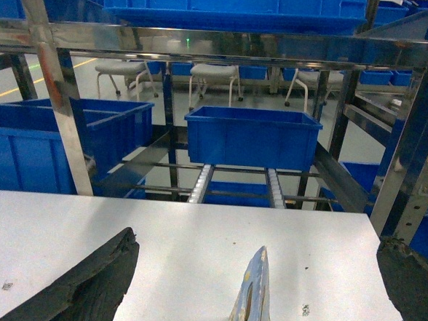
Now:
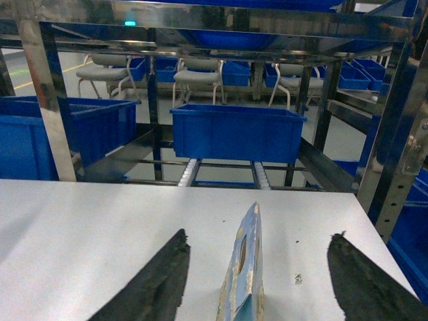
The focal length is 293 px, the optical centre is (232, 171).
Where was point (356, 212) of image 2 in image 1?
[367, 237]
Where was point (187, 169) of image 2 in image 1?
[201, 177]
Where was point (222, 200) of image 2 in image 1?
[233, 219]
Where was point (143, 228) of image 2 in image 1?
[156, 249]
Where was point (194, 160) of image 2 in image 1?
[208, 166]
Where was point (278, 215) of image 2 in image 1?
[288, 237]
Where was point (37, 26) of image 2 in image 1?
[55, 52]
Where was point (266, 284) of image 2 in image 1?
[273, 314]
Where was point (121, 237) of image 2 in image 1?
hidden
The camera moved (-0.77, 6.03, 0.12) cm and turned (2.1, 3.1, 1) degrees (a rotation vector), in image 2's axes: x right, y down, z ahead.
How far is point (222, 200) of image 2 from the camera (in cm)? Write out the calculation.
Same point in image 1: (233, 219)
Lens distortion: small
Without the rotation = (233, 219) rotated by (-2.1, -3.1, -1) degrees = (218, 230)
Disparity in y = 230 - 200 = 30 px
Pixels from centre = 230 - 171 = 59 px
Depth = (focal length * move down - pixels from centre * move ahead) / disparity = (293 * 6.03 - 59 * 0.12) / 30 = (1766.79 - 7.08) / 30 = 1759.71 / 30 = 58.7 cm
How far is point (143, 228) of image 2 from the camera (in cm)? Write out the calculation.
Same point in image 1: (156, 249)
Lens distortion: small
Without the rotation = (156, 249) rotated by (-2.1, -3.1, -1) degrees = (139, 263)
Disparity in y = 263 - 228 = 35 px
Pixels from centre = 263 - 171 = 92 px
Depth = (focal length * move down - pixels from centre * move ahead) / disparity = (293 * 6.03 - 92 * 0.12) / 35 = (1766.79 - 11.04) / 35 = 1755.75 / 35 = 50.2 cm
